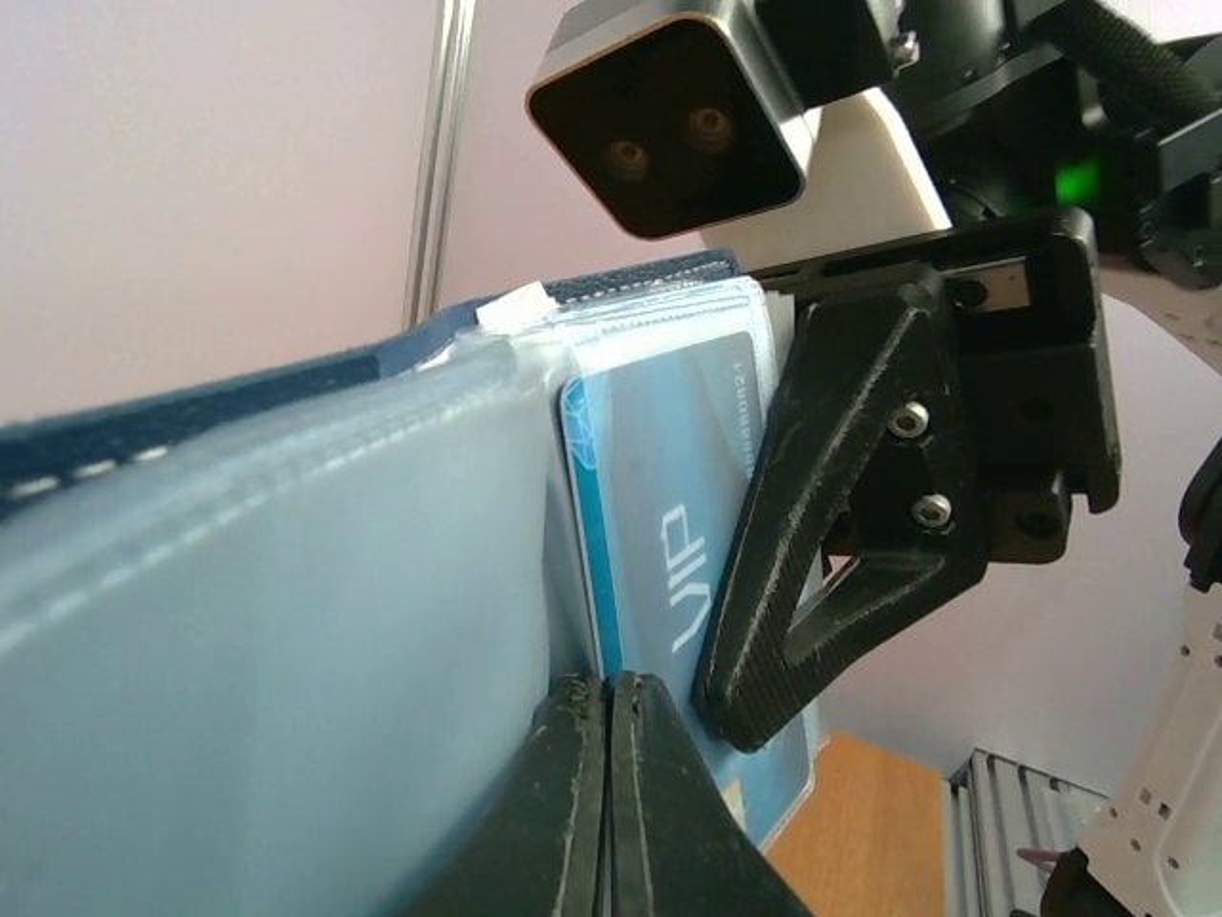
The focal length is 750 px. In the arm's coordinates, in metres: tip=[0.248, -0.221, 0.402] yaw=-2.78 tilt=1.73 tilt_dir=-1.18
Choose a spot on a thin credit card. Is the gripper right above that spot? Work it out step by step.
Thin credit card: pixel (663, 430)
Going straight down, the gripper lands at: (610, 717)
Error right in the picture ≈ 0.002 m
Error up in the picture ≈ 0.019 m
Picture right, in the arm's axes = (cos(yaw), sin(yaw)) = (cos(-2.78), sin(-2.78)) = (-0.935, -0.354)
Picture up, in the arm's axes = (-sin(yaw), cos(yaw)) = (0.354, -0.935)
Move = error right × picture right + error up × picture up = 0.002 × (-0.935, -0.354) + 0.019 × (0.354, -0.935) = (0.005, -0.018) m
New position = tip + move = (0.248, -0.221) + (0.005, -0.018) = (0.253, -0.239) m
Length of the move = √(0.005² + (-0.018)²) = 0.019 m
Lined up (within 0.02 m)? 0.019 < 0.02, so yes
